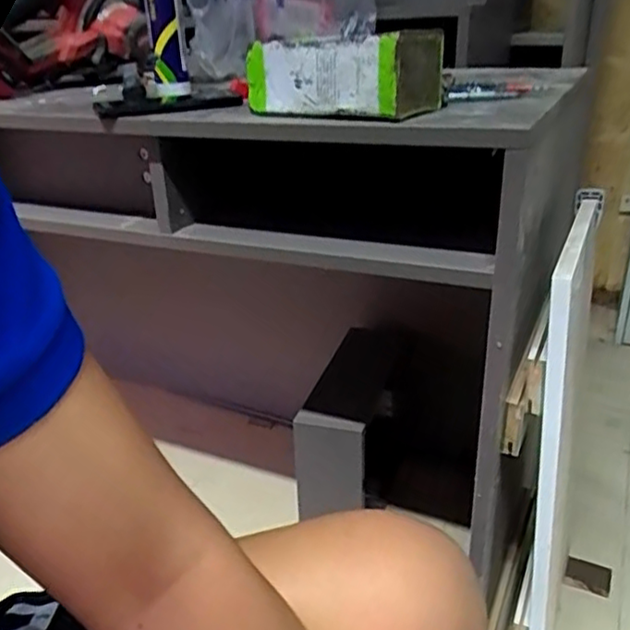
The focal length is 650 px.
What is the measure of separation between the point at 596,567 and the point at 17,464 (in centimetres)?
108.9

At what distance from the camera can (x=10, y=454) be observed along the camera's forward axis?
26.6cm

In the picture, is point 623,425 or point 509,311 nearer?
point 509,311

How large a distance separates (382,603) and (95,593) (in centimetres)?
17.8

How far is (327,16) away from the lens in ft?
3.391

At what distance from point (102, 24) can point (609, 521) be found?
1220mm

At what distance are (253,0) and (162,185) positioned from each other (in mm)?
377

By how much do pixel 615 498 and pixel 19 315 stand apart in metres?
1.279

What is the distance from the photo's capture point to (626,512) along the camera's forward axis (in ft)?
4.082

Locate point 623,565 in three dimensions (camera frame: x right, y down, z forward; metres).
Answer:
(0.523, 0.426, 1.111)

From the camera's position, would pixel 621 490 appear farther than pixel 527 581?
Yes

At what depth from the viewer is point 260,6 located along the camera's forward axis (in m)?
1.003

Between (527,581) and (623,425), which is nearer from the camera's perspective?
(527,581)

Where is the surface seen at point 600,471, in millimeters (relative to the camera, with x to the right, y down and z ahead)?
(581, 318, 1330)

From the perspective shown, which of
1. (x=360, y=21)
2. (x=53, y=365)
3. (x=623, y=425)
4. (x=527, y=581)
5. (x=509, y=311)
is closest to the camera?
(x=53, y=365)

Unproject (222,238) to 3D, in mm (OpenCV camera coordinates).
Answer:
(-109, -89, 767)

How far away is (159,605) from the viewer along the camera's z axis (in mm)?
318

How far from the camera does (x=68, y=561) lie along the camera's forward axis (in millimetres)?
295

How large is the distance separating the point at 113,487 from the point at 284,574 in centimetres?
15.0

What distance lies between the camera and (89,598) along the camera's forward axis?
309 millimetres

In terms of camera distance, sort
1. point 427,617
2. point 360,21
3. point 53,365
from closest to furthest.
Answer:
point 53,365
point 427,617
point 360,21

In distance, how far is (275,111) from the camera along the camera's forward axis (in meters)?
0.670

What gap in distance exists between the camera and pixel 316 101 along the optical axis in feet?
2.091
